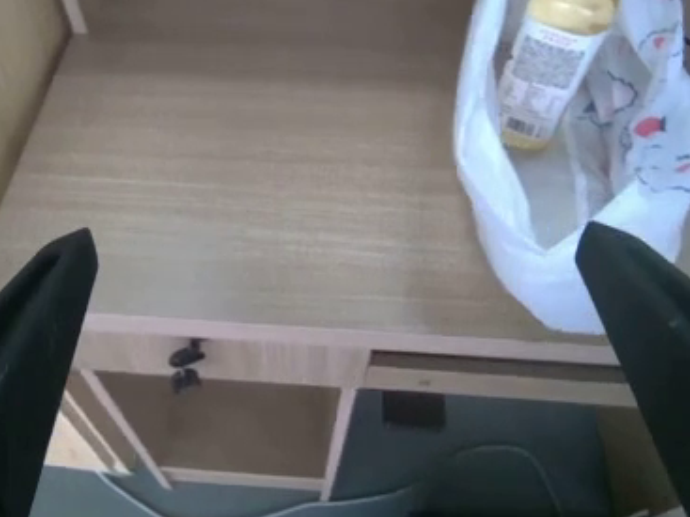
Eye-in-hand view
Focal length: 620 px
How far from the camera would you say the bottle seen at (549, 47) is? In cm, please.
=> ~50.1 cm
Depth reading at the point at (230, 113)? In cm, please.
=> ~58.2 cm
Need to know if the point at (187, 74) is further from the camera than the point at (610, 296). Reply YES or NO.
=> YES
Along the viewing direction, how far away is the point at (502, 32)? In cm, please.
=> ~56.2 cm
